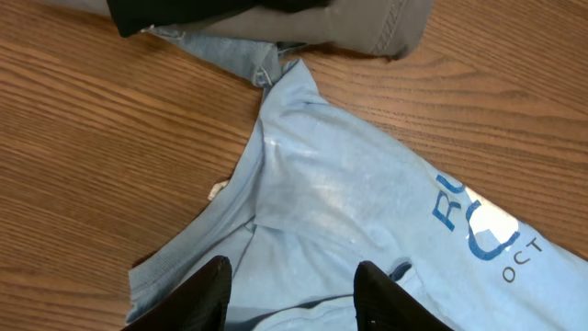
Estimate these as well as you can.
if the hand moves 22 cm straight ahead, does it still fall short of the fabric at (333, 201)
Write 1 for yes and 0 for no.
0
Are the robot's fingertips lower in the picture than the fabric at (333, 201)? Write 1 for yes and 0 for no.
1.
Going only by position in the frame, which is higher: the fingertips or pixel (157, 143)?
Pixel (157, 143) is higher in the frame.
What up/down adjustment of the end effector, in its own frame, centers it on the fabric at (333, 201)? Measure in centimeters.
The gripper should go 5.9 cm down.
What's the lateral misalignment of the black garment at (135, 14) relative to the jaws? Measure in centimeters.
8.7 cm left, approximately.
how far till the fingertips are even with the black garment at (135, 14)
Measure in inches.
It's 4.4 in.
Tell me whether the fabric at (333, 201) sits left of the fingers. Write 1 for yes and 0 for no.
0
